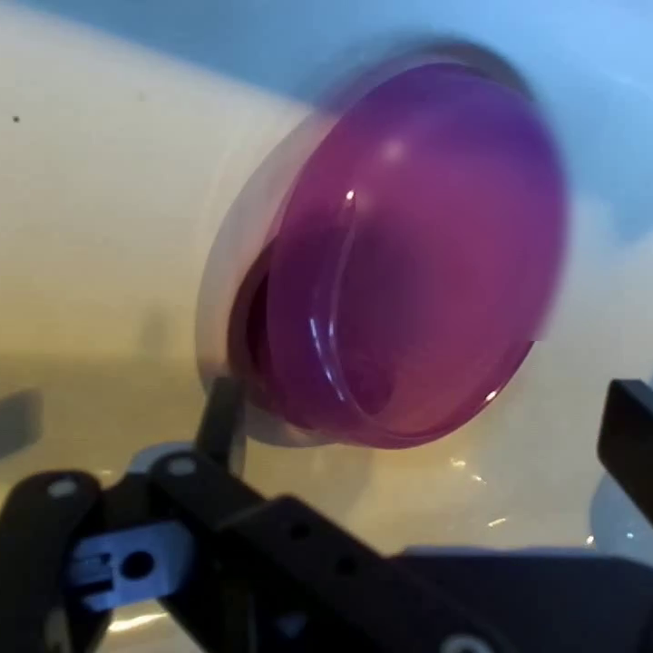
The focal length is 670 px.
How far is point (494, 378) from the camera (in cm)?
35.8
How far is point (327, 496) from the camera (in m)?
0.38
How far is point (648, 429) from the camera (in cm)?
13.9
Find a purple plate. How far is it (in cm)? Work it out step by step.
Location: (435, 235)
Opposite edges: (328, 435), (501, 84)
Span in the image = sqrt((501 - 328)**2 + (435 - 84)**2) = 391 px
Physical span ~ 17.3 cm
Distance from the camera = focal length * physical span / span in the image = 670 * 17.3 / 391 = 29.6 cm
